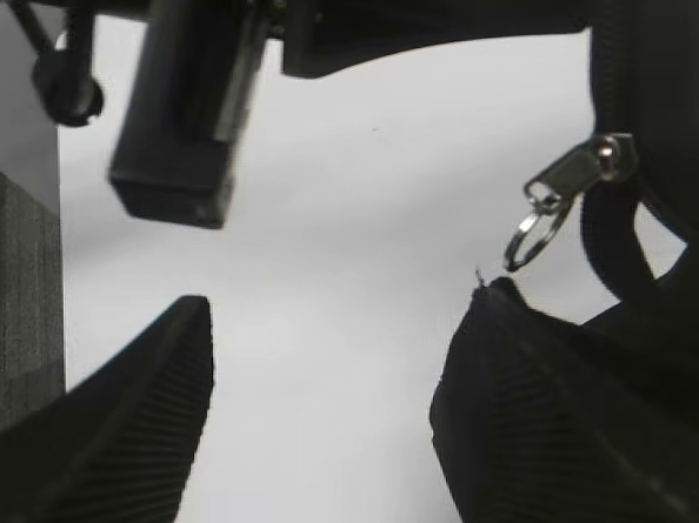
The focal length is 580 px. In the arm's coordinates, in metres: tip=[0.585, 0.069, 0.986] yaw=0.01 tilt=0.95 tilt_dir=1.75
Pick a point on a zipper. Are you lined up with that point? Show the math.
Zipper: at (567, 183)
Going straight down, the gripper lands at: (426, 463)
Offset right in the picture ≈ 0.054 m
Offset up in the picture ≈ 0.038 m
Picture right, in the arm's axes = (cos(yaw), sin(yaw)) = (cos(0.01), sin(0.01)) = (1.000, 0.010)
Picture up, in the arm's axes = (-sin(yaw), cos(yaw)) = (-0.010, 1.000)
Move = offset right × picture right + offset up × picture up = 0.054 × (1.000, 0.010) + 0.038 × (-0.010, 1.000) = (0.054, 0.039) m
Goal = tip + move = (0.585, 0.069) + (0.054, 0.039) = (0.639, 0.108) m
Distance to move = √(0.054² + 0.039²) = 0.067 m
Lined up (within 0.02 m)? 0.067 ≥ 0.02, so no
